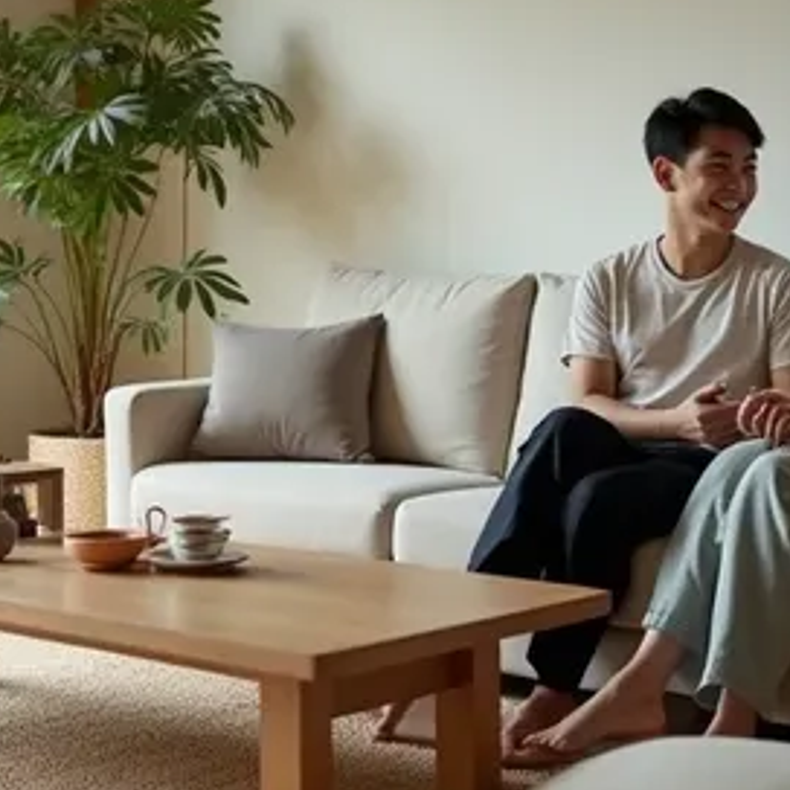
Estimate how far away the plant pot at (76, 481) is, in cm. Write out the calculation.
Edges: (67, 433), (67, 531)
Real size ≈ 25.6 cm
Size in pixels = 531 - 433 = 98 px
Focal length ≈ 2040 px
Distance from the camera = focal length · real size / size in pixels = 2040 · 25.6 / 98 = 532.9 cm
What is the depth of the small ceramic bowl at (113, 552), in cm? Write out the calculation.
Edges: (64, 541), (152, 541)
Real size ≈ 14.8 cm
Size in pixels = 152 - 64 = 88 px
Distance from the camera = focal length · real size / size in pixels = 2040 · 14.8 / 88 = 343.1 cm
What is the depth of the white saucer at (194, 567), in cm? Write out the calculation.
Edges: (138, 558), (248, 563)
Real size ≈ 18.3 cm
Size in pixels = √((248 - 138)² + (563 - 558)²) = 110 px
Distance from the camera = focal length · real size / size in pixels = 2040 · 18.3 / 110 = 339.4 cm
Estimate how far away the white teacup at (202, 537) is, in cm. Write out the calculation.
Edges: (166, 536), (230, 536)
Real size ≈ 10.9 cm
Size in pixels = 230 - 166 = 64 px
Distance from the camera = focal length · real size / size in pixels = 2040 · 10.9 / 64 = 347.4 cm
